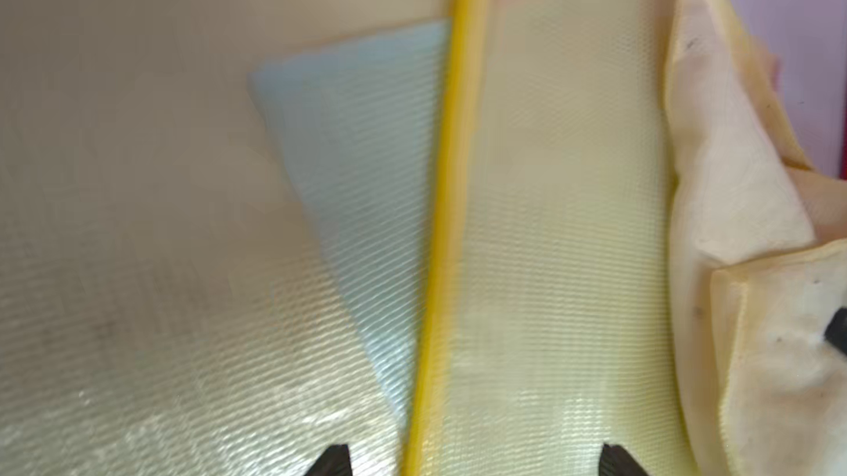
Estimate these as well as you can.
Operator: How far ahead of your fingertips is the yellow cloth at (792, 244), counting only the way the gripper faces? (in inches) Number only.
Robot: 4.2
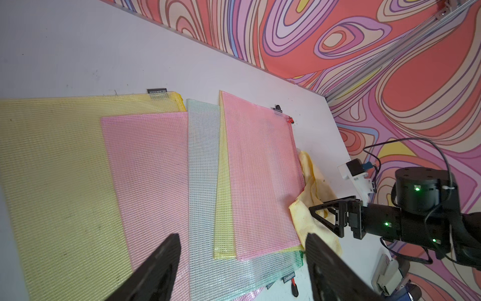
Operator: How far ahead of your fingertips is the yellow cloth at (57, 184), counting only the way the gripper faces? (in inches) Number only.
Robot: 4.0
